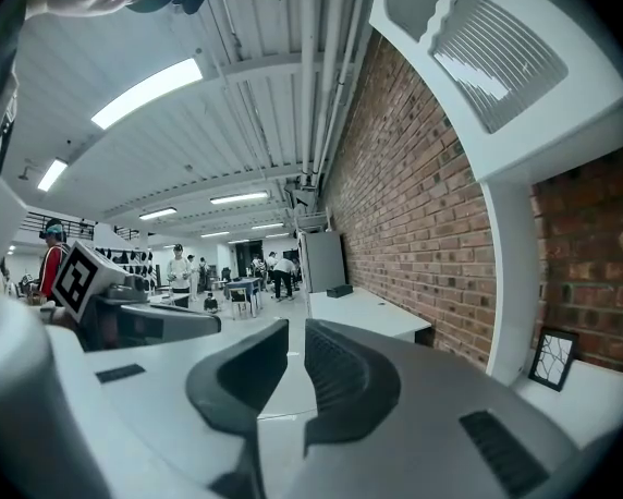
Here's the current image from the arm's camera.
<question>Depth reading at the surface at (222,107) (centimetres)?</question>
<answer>~133 cm</answer>
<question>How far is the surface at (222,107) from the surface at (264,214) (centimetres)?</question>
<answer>~276 cm</answer>
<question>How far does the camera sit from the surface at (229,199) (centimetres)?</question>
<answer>~305 cm</answer>
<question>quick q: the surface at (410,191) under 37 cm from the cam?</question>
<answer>no</answer>
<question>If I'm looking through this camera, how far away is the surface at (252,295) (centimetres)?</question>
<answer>~337 cm</answer>
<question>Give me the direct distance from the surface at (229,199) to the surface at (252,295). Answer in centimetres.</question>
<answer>~209 cm</answer>
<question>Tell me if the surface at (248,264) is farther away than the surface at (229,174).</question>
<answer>yes</answer>
